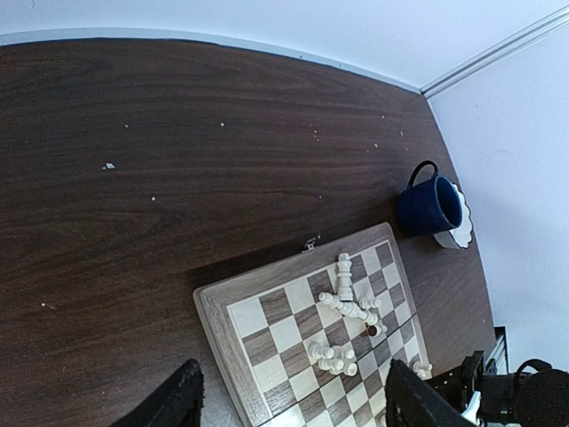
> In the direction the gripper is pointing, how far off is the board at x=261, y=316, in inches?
6 inches
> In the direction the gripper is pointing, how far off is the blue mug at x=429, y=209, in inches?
13 inches
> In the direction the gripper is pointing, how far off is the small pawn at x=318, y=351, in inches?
6 inches
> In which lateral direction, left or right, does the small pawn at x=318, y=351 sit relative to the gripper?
right
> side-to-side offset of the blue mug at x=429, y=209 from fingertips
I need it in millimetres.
right by 202 millimetres
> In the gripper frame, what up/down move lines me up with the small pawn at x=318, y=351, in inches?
down by 6 inches
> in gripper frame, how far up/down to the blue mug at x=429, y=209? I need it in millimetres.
down by 68 millimetres
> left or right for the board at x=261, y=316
left
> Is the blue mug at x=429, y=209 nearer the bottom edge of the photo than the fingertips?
no
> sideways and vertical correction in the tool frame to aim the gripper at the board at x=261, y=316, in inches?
left by 1 inch, down by 4 inches
